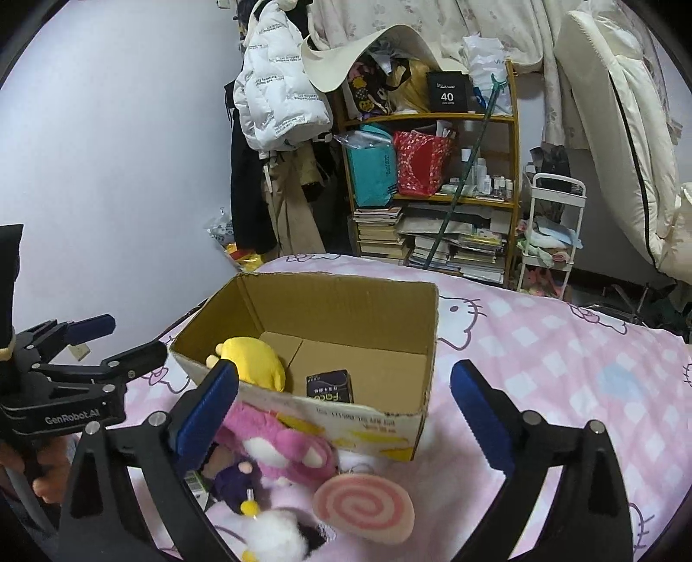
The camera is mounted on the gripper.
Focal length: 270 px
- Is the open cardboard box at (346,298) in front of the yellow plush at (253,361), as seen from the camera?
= No
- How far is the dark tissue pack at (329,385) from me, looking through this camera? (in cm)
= 27.5
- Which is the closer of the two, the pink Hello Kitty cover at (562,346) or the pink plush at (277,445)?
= pink plush
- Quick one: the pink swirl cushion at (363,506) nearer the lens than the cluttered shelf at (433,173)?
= Yes
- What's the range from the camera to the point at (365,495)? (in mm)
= 156
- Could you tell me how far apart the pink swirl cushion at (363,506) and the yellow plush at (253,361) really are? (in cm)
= 17.3
